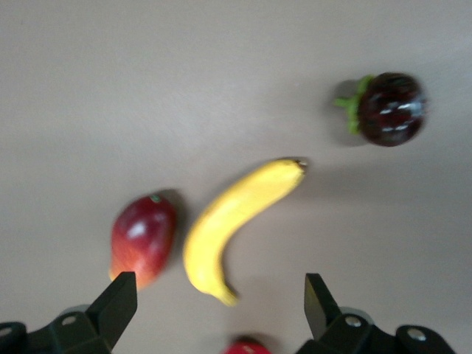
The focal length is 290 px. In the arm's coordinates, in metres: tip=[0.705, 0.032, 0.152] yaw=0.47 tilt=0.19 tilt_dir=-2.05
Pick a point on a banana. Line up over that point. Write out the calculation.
Banana: pixel (274, 180)
Where the gripper would land: (247, 217)
Offset right in the picture ≈ 0.027 m
Offset up in the picture ≈ 0.038 m
Picture right, in the arm's axes = (cos(yaw), sin(yaw)) = (cos(0.47), sin(0.47)) = (0.892, 0.453)
Picture up, in the arm's axes = (-sin(yaw), cos(yaw)) = (-0.453, 0.892)
Move = offset right · picture right + offset up · picture up = 0.027 · (0.892, 0.453) + 0.038 · (-0.453, 0.892) = (0.007, 0.046) m
Goal = tip + move = (0.705, 0.032) + (0.007, 0.046) = (0.712, 0.078) m
Distance to move = √(0.007² + 0.046²) = 0.047 m
Lined up before the move (within 0.02 m)? 0.047 ≥ 0.02, so no
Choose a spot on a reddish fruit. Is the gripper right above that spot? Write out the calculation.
Reddish fruit: pixel (143, 231)
Where the gripper would land: (247, 217)
Offset right in the picture ≈ -0.103 m
Offset up in the picture ≈ -0.013 m
Picture right, in the arm's axes = (cos(yaw), sin(yaw)) = (cos(0.47), sin(0.47)) = (0.892, 0.453)
Picture up, in the arm's axes = (-sin(yaw), cos(yaw)) = (-0.453, 0.892)
Move = offset right · picture right + offset up · picture up = -0.103 · (0.892, 0.453) + (-0.013) · (-0.453, 0.892) = (-0.086, -0.058) m
Goal = tip + move = (0.705, 0.032) + (-0.086, -0.058) = (0.619, -0.026) m
Distance to move = √((-0.086)² + (-0.058)²) = 0.104 m
Lined up (within 0.02 m)? 0.104 ≥ 0.02, so no
